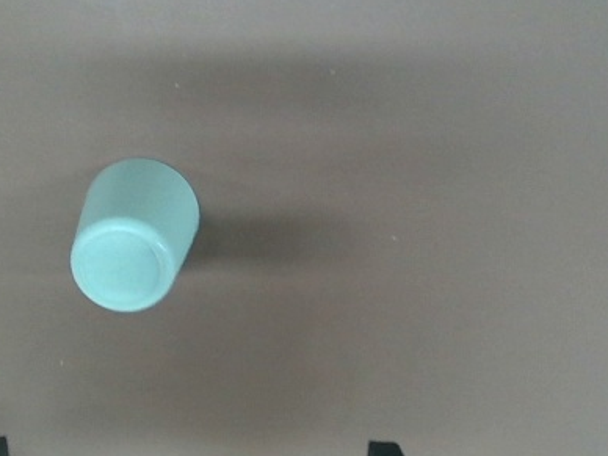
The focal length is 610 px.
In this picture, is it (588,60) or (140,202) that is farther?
(588,60)

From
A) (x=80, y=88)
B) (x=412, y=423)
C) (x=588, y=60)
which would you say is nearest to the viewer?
(x=80, y=88)

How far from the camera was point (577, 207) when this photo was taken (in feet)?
1.376

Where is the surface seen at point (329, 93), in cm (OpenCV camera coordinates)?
(1.5, -8.2, 37.3)

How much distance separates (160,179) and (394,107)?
0.491 ft

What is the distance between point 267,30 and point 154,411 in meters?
0.288

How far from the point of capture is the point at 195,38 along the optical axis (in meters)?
0.353

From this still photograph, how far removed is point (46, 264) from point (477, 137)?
294mm

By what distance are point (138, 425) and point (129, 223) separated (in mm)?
216

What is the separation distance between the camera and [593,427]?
1.620ft

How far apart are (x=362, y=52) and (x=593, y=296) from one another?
240mm

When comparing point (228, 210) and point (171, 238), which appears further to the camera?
point (228, 210)

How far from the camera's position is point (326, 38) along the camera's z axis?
1.184 ft

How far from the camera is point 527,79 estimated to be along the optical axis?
38.3 centimetres

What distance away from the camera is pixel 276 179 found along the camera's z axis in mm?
391

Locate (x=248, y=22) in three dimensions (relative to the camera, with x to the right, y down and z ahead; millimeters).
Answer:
(-33, -120, 352)

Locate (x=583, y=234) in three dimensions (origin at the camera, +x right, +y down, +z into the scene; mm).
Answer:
(185, 4, 427)

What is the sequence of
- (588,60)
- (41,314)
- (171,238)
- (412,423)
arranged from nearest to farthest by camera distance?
(171,238) → (588,60) → (41,314) → (412,423)

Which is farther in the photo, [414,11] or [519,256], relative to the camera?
[519,256]

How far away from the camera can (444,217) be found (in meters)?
0.412

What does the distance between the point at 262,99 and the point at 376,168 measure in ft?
0.280

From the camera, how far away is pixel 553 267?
0.435 m

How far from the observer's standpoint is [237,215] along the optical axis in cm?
39.8
